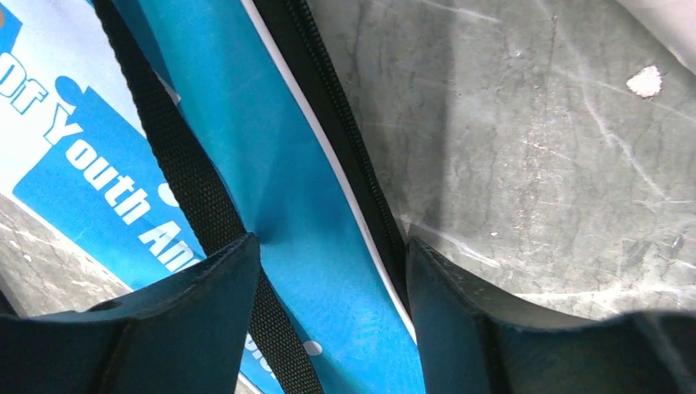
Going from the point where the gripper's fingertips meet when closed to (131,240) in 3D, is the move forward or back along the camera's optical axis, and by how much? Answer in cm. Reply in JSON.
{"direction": "forward", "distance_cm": 3.0}

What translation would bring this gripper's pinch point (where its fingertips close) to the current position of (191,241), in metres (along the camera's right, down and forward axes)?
(-0.069, 0.003, 0.021)

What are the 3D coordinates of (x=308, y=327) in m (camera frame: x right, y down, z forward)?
(-0.019, 0.061, 0.170)

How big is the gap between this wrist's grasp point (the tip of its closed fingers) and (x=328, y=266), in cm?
1.2

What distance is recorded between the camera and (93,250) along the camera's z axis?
0.19 metres

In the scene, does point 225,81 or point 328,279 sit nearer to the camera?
point 225,81

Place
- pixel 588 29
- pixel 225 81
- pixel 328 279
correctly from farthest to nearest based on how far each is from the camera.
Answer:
pixel 328 279 > pixel 225 81 > pixel 588 29

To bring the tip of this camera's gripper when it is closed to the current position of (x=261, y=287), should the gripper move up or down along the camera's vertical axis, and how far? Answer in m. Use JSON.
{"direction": "down", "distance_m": 0.023}

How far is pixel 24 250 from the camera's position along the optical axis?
20.4 cm

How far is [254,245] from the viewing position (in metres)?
0.14

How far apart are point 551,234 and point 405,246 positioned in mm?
57

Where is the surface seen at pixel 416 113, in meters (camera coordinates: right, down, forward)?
(0.025, -0.030, 0.125)

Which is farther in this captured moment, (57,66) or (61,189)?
(61,189)

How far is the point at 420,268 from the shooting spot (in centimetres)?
11.7

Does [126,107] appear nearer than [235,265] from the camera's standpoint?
No

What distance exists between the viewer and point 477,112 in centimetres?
12.1

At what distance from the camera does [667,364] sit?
32mm

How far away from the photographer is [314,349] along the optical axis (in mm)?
176

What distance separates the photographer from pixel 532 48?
0.11m

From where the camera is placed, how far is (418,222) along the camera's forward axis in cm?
14.6

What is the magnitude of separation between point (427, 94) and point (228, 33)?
0.07 metres

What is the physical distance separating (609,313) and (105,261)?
251 millimetres

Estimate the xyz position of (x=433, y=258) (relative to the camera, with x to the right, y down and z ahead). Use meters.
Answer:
(0.028, 0.019, 0.114)

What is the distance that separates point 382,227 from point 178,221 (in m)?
0.10

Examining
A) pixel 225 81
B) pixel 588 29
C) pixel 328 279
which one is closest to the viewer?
pixel 588 29

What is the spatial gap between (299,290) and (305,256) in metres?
0.02

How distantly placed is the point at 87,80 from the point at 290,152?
0.09 m
